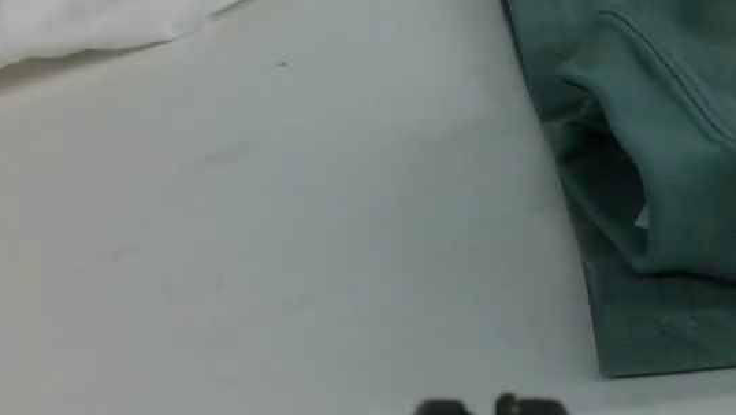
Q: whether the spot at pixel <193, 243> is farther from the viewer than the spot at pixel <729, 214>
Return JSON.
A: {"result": true}
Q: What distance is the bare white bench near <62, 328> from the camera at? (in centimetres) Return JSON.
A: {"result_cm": 34.0}
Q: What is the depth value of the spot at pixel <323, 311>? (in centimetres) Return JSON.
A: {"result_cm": 32.6}
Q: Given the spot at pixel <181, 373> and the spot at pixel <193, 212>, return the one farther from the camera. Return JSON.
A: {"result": "spot at pixel <193, 212>"}
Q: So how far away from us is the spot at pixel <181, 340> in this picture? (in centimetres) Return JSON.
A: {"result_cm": 32.8}
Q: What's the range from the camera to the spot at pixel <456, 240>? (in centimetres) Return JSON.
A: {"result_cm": 33.7}
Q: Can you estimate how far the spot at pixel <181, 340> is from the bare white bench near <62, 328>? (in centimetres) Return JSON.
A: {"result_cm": 3.5}
